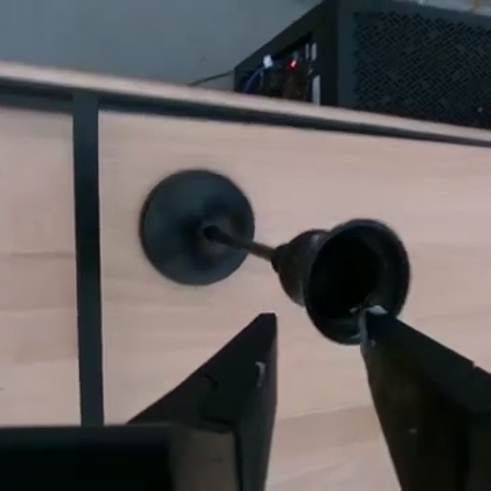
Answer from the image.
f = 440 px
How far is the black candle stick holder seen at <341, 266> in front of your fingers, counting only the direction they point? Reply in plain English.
Along the tool axis, the black candle stick holder seen at <341, 266> sits beyond the tool tip by 1.4cm.

